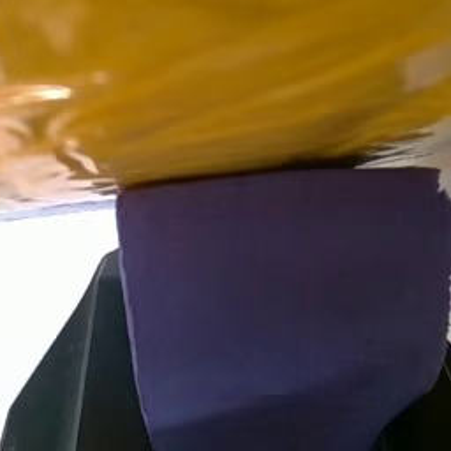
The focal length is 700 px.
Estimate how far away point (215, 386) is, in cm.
6.2
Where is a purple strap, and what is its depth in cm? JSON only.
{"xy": [284, 305], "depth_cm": 6.1}
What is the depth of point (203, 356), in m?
0.06
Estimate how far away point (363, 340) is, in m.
0.06
